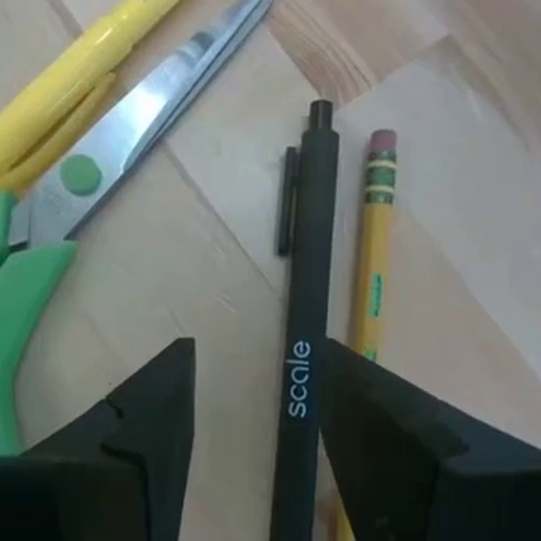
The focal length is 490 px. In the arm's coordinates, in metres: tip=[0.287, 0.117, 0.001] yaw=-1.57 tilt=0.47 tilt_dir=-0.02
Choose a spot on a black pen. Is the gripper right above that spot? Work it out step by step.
Black pen: at (302, 325)
Spot straight below the gripper: (247, 353)
Offset right in the image ≈ 0.014 m
Offset up in the image ≈ 0.007 m
Image right, in the arm's axes = (cos(yaw), sin(yaw)) = (cos(-1.57), sin(-1.57)) = (0.001, -1.000)
Image up, in the arm's axes = (-sin(yaw), cos(yaw)) = (1.000, 0.001)
Move = offset right · image right + offset up · image up = 0.014 · (0.001, -1.000) + 0.007 · (1.000, 0.001) = (0.007, -0.014) m
New position = tip + move = (0.287, 0.117) + (0.007, -0.014) = (0.294, 0.103) m
Distance to move = √(0.007² + (-0.014)²) = 0.016 m
Lined up (within 0.02 m)? 0.016 < 0.02, so yes
